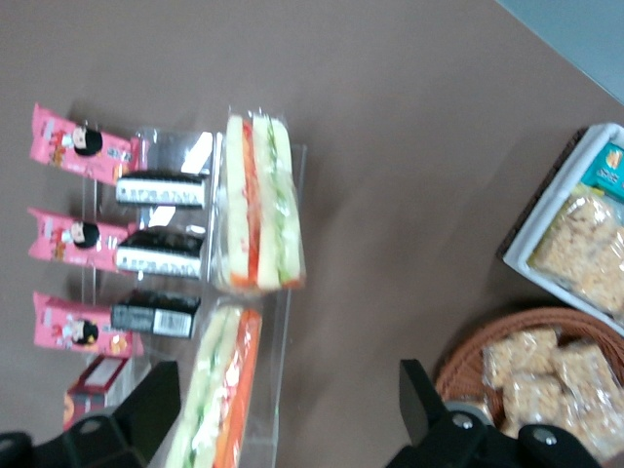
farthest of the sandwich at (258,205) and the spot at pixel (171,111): the spot at pixel (171,111)
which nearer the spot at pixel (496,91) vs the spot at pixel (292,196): the spot at pixel (292,196)
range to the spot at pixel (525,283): 52.2 cm
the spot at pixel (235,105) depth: 44.6 cm
